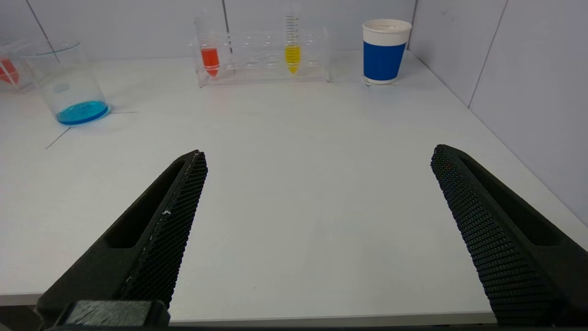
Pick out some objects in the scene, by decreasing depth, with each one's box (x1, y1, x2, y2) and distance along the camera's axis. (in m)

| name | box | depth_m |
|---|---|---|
| clear test tube rack | [190, 28, 330, 88] | 0.582 |
| red liquid test tube | [201, 48, 220, 77] | 0.520 |
| yellow liquid test tube | [284, 1, 301, 74] | 0.512 |
| blue paper cup | [363, 19, 412, 85] | 0.463 |
| clear plastic cup | [16, 40, 109, 125] | 0.404 |

